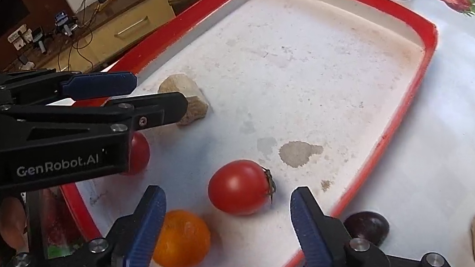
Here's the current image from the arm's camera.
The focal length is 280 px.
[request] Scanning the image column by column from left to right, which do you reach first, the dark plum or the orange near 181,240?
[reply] the orange
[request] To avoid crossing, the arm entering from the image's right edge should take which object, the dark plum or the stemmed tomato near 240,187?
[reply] the dark plum
